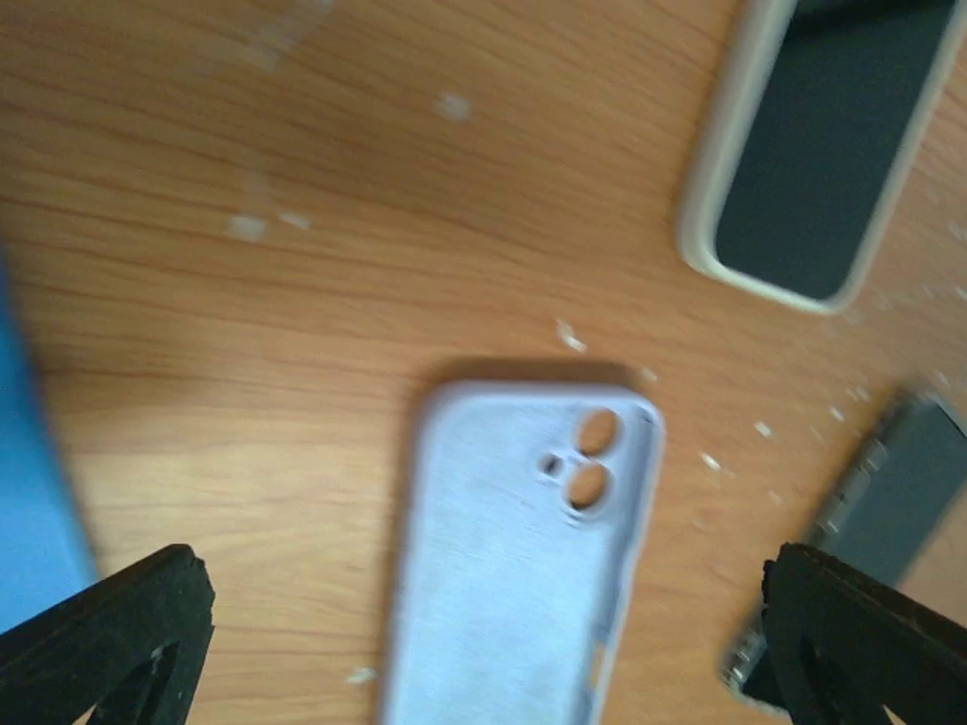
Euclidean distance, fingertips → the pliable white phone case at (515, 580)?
9.1 centimetres
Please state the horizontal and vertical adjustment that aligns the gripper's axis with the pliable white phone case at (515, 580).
right 0.9 centimetres, then down 6.4 centimetres
